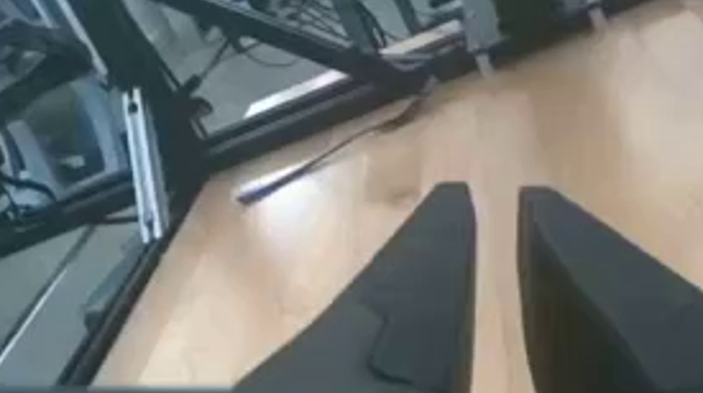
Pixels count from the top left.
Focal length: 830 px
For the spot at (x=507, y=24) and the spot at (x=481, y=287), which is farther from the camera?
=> Farther: the spot at (x=507, y=24)
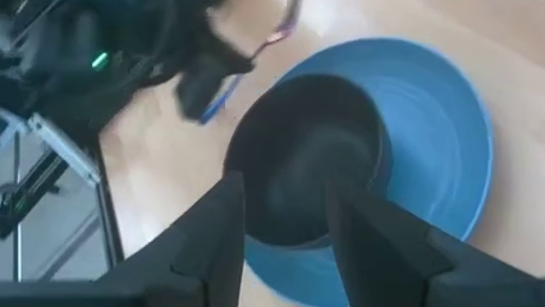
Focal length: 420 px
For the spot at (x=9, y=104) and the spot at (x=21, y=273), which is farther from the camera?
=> Farther: the spot at (x=21, y=273)
